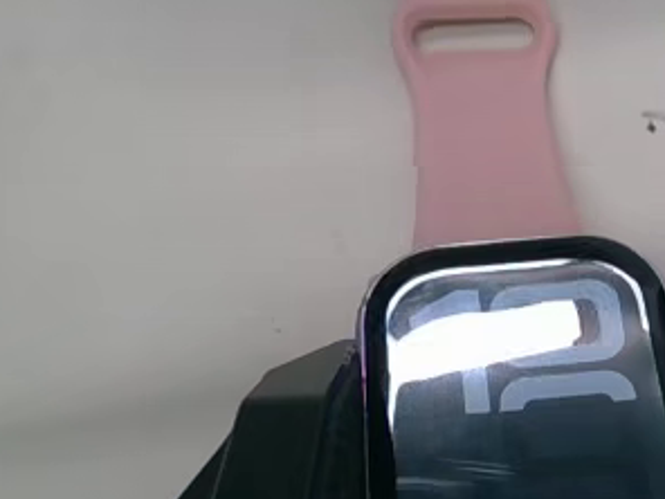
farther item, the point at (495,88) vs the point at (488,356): The point at (495,88)
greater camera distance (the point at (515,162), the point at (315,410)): The point at (515,162)
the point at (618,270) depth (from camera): 9.4 cm
